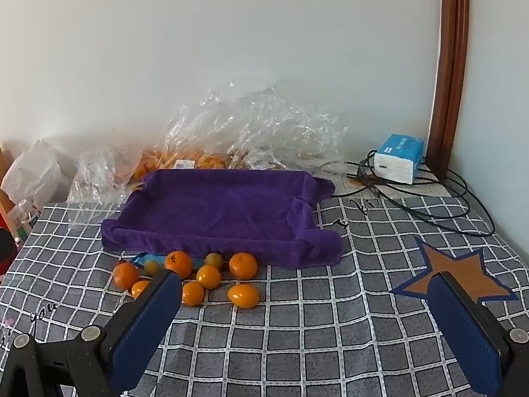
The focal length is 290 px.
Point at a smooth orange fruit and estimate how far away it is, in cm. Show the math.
Location: (243, 266)
Edge pixels: (228, 265), (257, 265)
Span in pixels = 257 − 228 = 29 px
Real span ≈ 4.0 cm
Depth = focal length × real span / span in pixels = 290 × 4.0 / 29 = 40.0 cm
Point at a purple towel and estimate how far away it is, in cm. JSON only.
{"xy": [199, 211], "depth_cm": 50.5}
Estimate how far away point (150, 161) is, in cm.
62.7
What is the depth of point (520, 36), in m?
0.372
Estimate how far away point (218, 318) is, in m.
0.327
